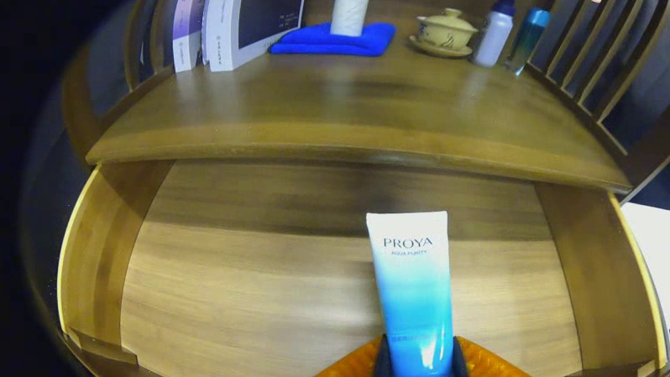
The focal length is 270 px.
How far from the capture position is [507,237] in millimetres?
246

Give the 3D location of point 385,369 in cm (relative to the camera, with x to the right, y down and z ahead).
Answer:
(1.6, 9.1, 9.5)

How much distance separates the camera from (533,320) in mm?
180

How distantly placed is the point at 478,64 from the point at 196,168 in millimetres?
390

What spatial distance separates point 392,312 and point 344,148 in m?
0.112

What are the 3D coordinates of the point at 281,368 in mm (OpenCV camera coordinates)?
(-56, 154, 171)

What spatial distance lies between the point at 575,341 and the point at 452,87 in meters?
0.333

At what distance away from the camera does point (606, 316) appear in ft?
0.422

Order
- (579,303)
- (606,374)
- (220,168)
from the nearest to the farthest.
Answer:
(606,374)
(579,303)
(220,168)

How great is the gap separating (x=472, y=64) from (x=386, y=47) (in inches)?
4.66

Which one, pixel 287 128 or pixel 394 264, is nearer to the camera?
pixel 394 264

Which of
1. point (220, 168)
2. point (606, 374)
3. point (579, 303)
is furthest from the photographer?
point (220, 168)

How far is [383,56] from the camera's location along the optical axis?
0.295 m

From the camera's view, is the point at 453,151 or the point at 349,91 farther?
the point at 349,91

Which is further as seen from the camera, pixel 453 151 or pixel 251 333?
pixel 251 333

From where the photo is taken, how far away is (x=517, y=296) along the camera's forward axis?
0.654 feet

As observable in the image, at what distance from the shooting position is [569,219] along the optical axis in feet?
0.700

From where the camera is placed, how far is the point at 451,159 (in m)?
0.164

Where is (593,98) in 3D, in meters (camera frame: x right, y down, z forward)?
(0.289, -0.146, 0.206)

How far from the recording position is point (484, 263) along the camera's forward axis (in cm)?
22.7

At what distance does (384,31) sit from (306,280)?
381 millimetres

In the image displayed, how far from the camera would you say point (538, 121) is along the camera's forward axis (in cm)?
21.0

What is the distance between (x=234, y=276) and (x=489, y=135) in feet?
0.827
